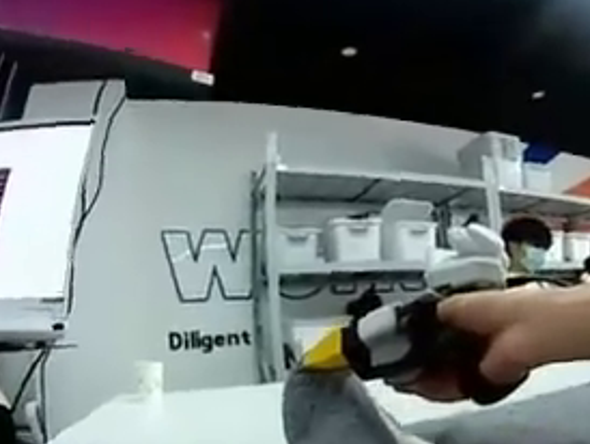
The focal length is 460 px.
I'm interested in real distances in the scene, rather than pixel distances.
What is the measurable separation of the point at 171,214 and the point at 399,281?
5.530 ft

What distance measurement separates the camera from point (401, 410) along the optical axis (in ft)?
1.680

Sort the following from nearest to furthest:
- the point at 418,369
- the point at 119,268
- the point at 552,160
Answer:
the point at 418,369 < the point at 119,268 < the point at 552,160

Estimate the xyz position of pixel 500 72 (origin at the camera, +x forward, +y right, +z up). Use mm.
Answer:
(3037, 1444, 1170)

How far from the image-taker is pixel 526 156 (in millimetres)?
3799

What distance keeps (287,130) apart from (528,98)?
193.3 cm

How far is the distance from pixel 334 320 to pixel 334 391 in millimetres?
2440

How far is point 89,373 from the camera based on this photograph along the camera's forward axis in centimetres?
242.0

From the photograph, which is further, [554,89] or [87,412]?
[554,89]

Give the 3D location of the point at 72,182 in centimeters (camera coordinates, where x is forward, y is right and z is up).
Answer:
(45.7, -24.9, 5.0)

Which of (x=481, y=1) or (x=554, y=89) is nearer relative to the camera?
(x=481, y=1)

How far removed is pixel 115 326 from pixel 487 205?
8.364ft

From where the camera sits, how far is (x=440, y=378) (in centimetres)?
33.0

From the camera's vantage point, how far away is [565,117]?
345.9 cm

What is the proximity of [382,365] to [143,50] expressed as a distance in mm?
439

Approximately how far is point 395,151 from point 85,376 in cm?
271.5

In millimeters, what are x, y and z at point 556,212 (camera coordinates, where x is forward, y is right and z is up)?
(3388, 2173, 132)

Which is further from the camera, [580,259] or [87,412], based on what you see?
[580,259]

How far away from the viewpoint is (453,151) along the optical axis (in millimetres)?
3700

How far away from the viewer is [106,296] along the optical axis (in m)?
2.602

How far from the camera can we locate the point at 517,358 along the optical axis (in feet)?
0.890

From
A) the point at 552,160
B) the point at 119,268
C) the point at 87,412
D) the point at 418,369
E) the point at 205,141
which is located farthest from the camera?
the point at 552,160

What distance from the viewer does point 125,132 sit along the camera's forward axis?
114.68 inches
